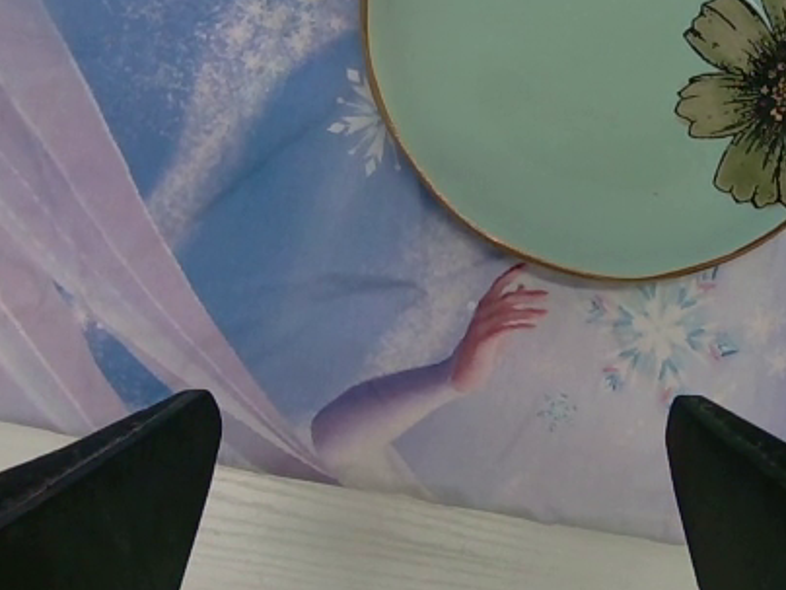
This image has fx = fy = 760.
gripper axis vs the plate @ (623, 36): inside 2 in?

no

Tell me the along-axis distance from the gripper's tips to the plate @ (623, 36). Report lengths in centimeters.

around 19.0 cm

